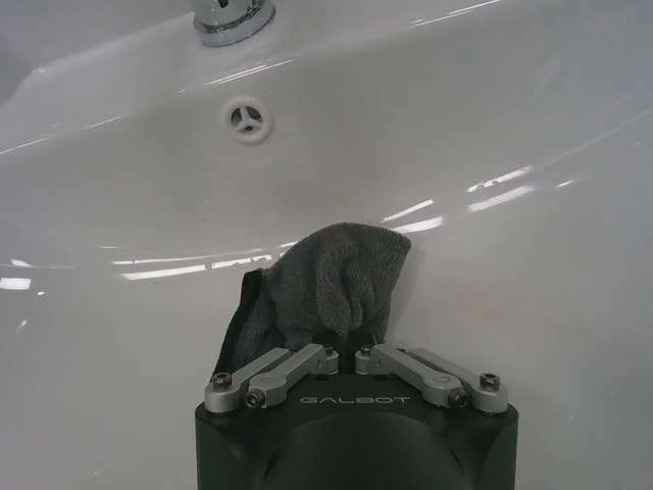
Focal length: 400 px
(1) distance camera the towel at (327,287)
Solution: Looks like 18.5 cm.
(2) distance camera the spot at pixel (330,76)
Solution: Looks like 20.5 cm.
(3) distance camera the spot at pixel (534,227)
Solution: Looks like 22.3 cm.
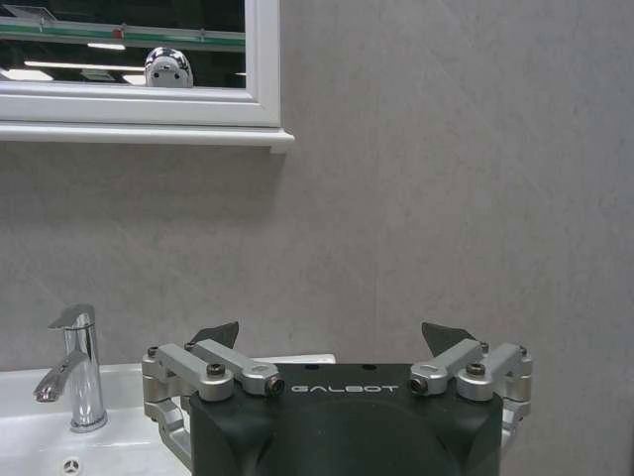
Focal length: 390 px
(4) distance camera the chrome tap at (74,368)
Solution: Looks like 53.3 cm.
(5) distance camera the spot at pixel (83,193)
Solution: Looks like 61.1 cm.
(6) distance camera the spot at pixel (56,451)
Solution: Looks like 54.5 cm.
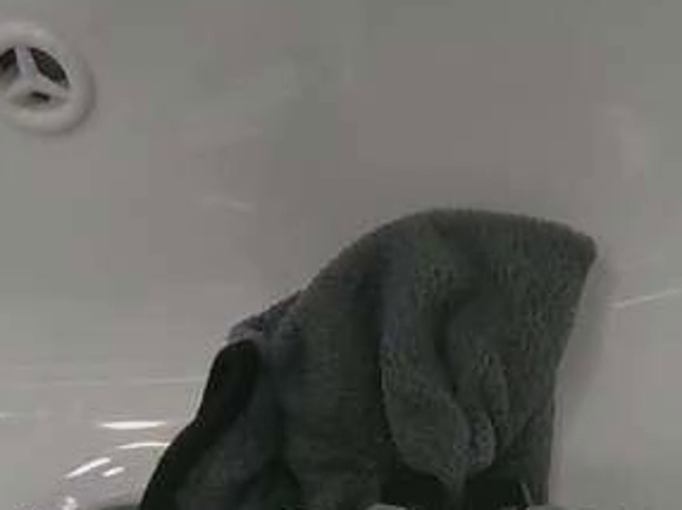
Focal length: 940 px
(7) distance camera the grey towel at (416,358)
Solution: Looks like 18.3 cm.
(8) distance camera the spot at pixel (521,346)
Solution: Looks like 19.1 cm.
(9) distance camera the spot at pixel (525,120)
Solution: Looks like 20.8 cm.
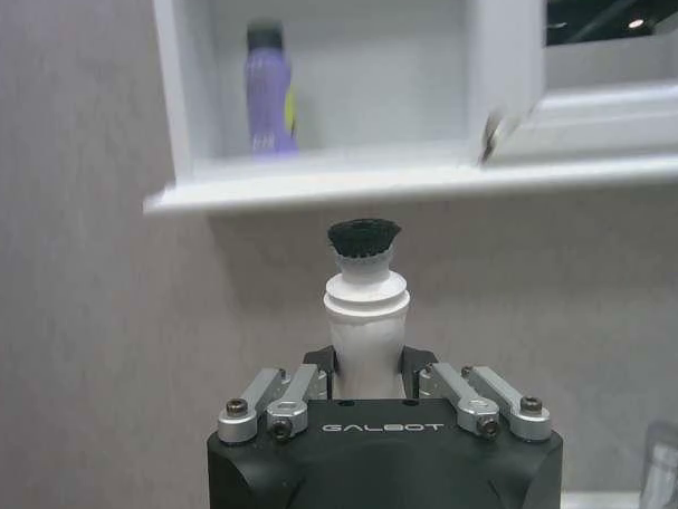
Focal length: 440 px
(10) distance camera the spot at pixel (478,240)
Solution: Looks like 46.3 cm.
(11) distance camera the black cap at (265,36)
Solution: Looks like 38.3 cm.
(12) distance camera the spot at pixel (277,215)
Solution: Looks like 48.9 cm.
